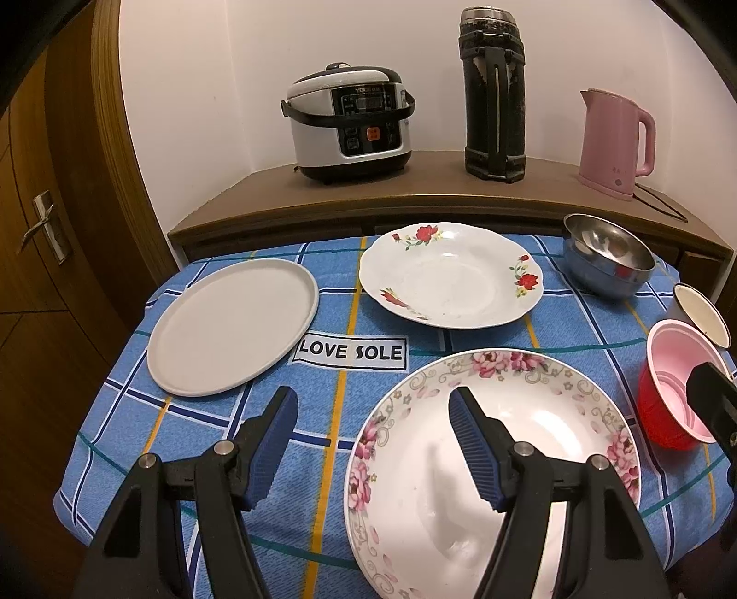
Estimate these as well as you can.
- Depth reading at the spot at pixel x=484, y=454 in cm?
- Roughly 7.7 centimetres.
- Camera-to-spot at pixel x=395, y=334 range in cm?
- Roughly 23.5 centimetres.
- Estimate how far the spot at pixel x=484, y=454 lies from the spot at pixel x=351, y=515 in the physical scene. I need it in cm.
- Roughly 7.4 centimetres.
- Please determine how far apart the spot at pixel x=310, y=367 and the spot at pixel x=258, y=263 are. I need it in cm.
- Roughly 19.0 centimetres.
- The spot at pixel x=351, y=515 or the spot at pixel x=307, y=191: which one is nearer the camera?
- The spot at pixel x=351, y=515.
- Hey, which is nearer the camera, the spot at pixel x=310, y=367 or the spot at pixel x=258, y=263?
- The spot at pixel x=310, y=367.
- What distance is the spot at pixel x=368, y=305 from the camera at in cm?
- Roughly 26.5 centimetres.
